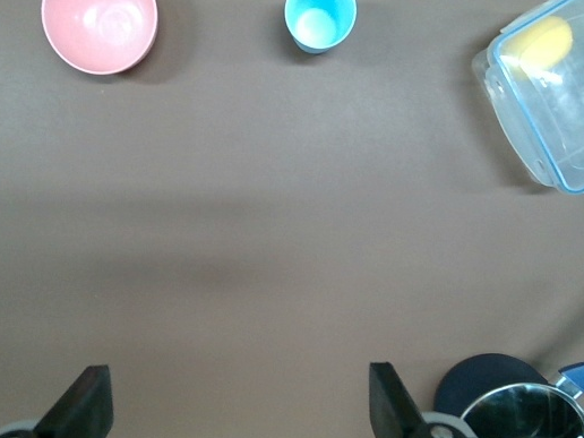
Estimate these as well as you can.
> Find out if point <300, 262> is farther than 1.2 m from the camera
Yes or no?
no
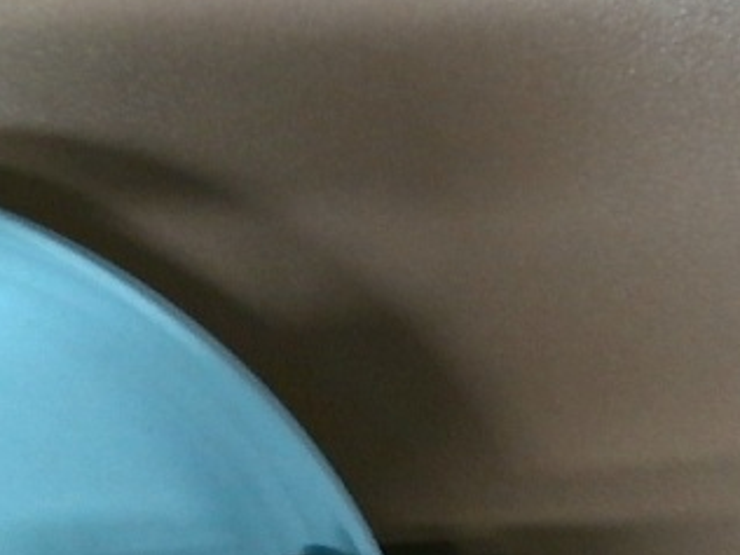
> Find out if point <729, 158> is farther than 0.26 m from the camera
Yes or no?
no
